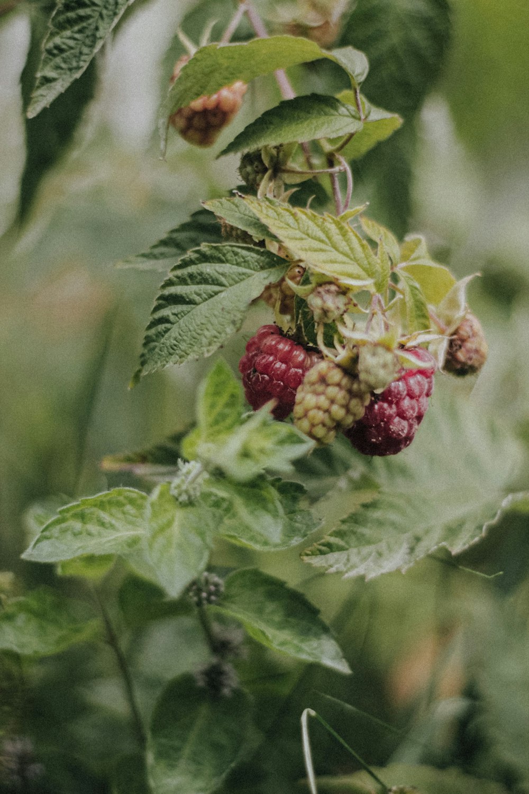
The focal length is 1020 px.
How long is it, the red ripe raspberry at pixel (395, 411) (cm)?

2.3

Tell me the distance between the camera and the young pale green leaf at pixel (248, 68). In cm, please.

20.9

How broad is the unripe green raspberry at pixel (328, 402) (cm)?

1.3

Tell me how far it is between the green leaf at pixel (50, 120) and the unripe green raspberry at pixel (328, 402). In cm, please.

11.6

